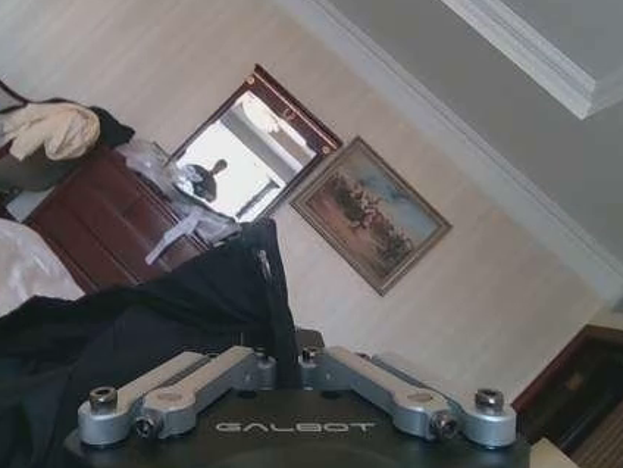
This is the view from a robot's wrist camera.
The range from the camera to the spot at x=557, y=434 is 348 cm.
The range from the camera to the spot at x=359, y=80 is 374 cm.
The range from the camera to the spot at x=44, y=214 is 312 cm.
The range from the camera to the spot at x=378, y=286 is 363 cm.
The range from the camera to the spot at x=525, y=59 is 273 cm.
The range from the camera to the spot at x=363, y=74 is 374 cm.
